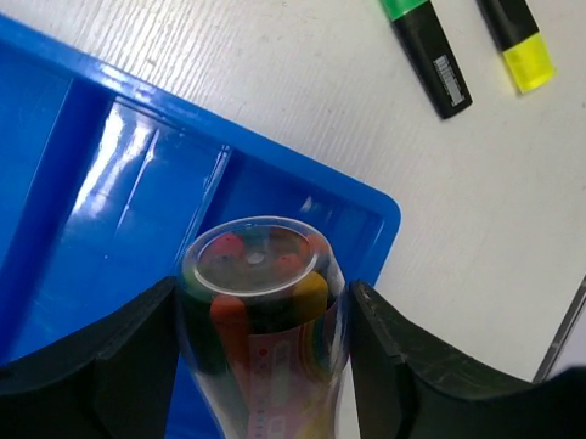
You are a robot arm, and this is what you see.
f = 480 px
Prompt: Let me check the distance from the spot at 305,292 to the spot at 472,39. [cm]
Response: 27.7 cm.

Prompt: Is the distance from the camera to the spot at 317,240 greater than the distance to the spot at 305,292? Answer yes or no.
Response: Yes.

Prompt: Depth check: which is nearer the camera, the spot at 55,148 or the spot at 472,39?
Response: The spot at 55,148.

Prompt: Camera distance of the spot at 449,322? [cm]
Response: 35.1 cm.

Prompt: i need the depth for the spot at 463,164
[cm]
Response: 33.9 cm.

Prompt: Compute the depth of the spot at 500,362 in camera coordinates. [cm]
Response: 36.4 cm.

